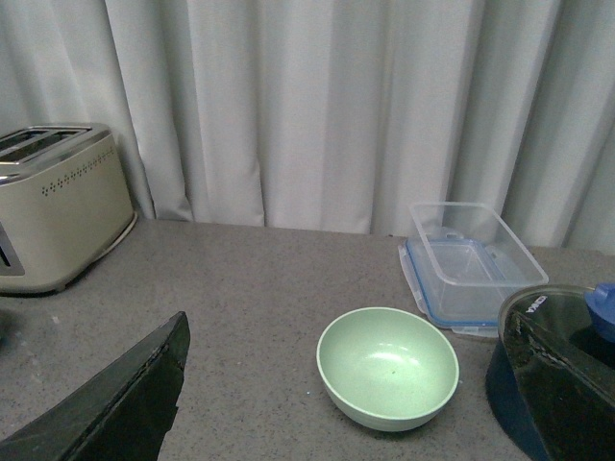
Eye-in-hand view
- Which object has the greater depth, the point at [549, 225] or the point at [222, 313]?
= point at [549, 225]
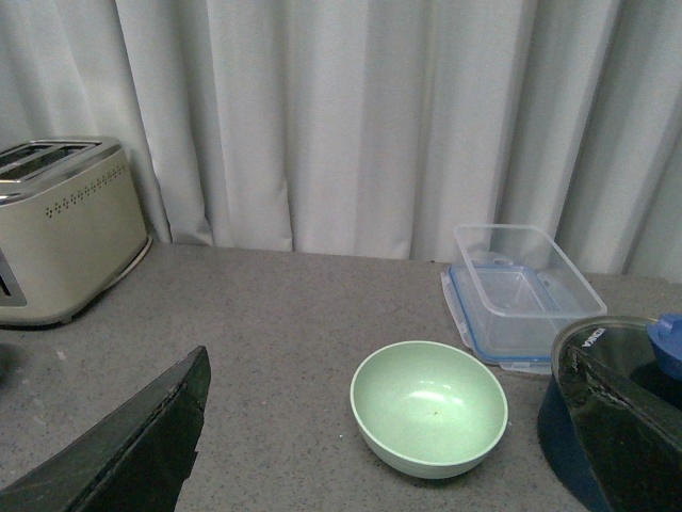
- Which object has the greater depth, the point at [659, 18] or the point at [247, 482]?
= point at [659, 18]
